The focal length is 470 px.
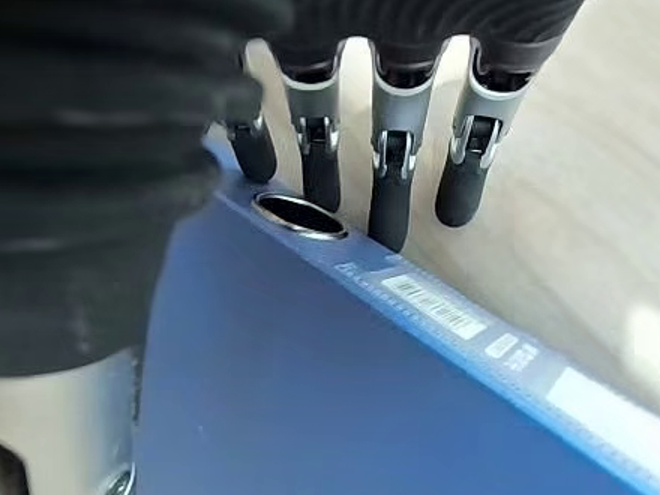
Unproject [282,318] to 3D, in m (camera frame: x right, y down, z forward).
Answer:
(-0.013, 0.019, 0.124)

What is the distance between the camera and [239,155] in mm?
155

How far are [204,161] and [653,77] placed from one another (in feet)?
0.510

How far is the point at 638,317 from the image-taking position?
169mm

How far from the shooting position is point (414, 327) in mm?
109

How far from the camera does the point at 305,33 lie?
3.45 inches

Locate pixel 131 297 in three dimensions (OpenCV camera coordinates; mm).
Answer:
(-28, 7, 64)

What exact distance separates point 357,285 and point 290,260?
18 millimetres

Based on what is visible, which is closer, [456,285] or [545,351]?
[545,351]

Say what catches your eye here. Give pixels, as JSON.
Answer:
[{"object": "folder", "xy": [366, 453]}]

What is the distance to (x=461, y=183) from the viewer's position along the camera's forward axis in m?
0.165

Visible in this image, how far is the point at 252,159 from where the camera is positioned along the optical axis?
157mm

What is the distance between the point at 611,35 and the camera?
161mm

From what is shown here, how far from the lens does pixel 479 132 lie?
14.9 centimetres

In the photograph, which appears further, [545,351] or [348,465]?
[545,351]

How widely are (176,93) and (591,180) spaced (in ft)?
0.518

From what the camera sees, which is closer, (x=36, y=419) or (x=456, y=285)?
(x=36, y=419)

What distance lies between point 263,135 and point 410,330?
8.0 centimetres
